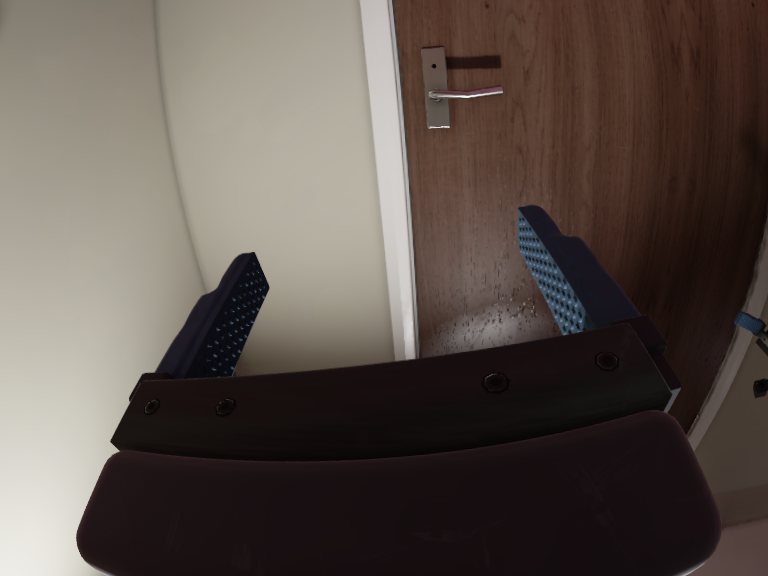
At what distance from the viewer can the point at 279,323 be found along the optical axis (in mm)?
947

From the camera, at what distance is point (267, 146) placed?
72.8 cm

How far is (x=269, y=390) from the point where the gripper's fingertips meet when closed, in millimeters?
95

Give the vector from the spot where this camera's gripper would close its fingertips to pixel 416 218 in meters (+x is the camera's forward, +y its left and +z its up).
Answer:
(0.563, -0.063, 0.120)

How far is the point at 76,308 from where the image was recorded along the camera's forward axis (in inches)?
22.73

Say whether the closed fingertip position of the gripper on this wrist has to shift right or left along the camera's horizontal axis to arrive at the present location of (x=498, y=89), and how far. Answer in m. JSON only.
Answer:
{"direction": "right", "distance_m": 0.181}

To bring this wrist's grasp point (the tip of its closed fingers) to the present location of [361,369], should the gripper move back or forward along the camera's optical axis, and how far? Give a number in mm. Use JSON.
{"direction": "back", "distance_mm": 84}

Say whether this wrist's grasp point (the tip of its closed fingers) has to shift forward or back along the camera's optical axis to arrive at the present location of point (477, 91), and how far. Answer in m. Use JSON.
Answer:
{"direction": "forward", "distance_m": 0.367}

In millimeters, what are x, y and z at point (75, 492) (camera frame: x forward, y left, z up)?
(517, 672, -445)

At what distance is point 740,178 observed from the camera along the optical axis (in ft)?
1.51

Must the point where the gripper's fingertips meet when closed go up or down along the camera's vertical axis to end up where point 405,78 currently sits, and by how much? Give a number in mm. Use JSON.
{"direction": "up", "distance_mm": 362}

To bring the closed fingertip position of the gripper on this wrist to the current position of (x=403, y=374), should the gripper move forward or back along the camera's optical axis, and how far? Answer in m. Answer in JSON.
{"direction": "back", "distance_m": 0.087}

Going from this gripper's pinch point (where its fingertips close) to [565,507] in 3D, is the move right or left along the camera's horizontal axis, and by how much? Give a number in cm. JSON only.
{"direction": "right", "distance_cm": 2.3}

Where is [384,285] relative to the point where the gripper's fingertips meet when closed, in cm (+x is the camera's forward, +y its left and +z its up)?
(65.1, -0.1, -1.1)

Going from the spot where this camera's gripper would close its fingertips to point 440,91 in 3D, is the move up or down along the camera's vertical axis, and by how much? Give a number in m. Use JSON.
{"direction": "up", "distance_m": 0.301}

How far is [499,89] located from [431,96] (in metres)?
0.11

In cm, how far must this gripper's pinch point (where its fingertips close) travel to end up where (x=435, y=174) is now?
55.7

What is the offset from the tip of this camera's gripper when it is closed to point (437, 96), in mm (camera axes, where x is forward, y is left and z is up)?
(388, -86, 294)
